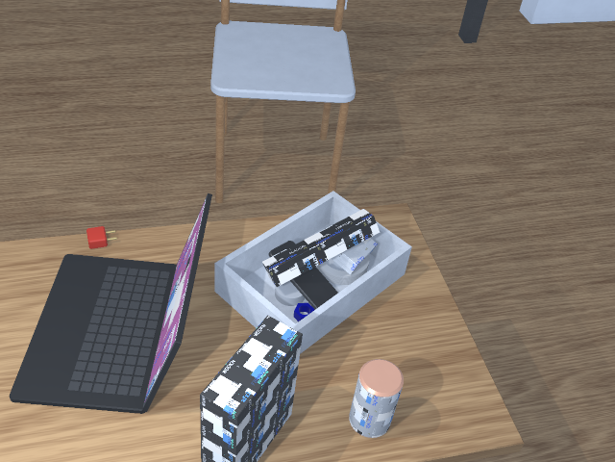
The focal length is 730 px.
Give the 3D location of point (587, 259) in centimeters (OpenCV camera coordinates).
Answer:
(94.2, 9.5, 245.6)

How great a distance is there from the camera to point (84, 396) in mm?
1127

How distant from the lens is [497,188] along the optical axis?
2685 millimetres

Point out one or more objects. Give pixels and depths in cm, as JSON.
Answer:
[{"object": "box", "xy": [251, 396], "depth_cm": 92.9}, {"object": "laptop", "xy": [110, 330], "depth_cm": 122.0}, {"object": "can", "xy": [376, 397], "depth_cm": 105.5}, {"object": "charger", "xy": [98, 237], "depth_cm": 135.8}]

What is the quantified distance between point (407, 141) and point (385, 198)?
1.186 ft

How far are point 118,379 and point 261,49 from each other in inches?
57.31

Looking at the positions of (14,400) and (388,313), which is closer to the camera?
(14,400)

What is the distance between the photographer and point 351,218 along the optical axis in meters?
1.31

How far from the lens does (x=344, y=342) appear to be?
4.143 feet

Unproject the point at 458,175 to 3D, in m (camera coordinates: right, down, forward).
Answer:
(0.563, -0.206, 2.717)

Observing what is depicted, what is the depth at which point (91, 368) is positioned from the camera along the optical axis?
3.817 feet

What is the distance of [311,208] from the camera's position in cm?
139.0

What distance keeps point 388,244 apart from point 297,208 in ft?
3.81

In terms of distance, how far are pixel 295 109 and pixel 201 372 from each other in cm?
188.2

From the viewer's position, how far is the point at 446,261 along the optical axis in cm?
238.8

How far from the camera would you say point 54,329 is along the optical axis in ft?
3.97

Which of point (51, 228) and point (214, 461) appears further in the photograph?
point (51, 228)
